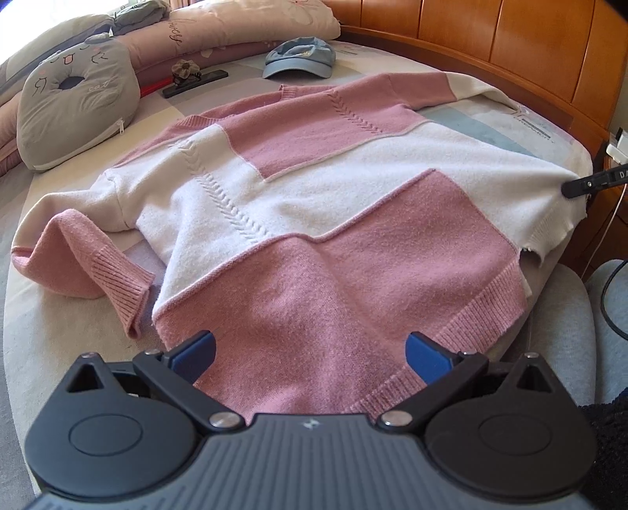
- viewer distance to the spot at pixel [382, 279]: 21.9 centimeters.
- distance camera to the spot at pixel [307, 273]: 19.3 centimeters.
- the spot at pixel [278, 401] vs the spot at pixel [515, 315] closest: The spot at pixel [278, 401].
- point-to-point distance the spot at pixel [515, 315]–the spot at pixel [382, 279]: 11.9 centimeters.
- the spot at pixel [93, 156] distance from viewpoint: 38.9 centimeters.
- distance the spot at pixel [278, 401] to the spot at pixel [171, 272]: 11.5 centimeters.
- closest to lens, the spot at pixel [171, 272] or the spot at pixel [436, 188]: The spot at pixel [171, 272].
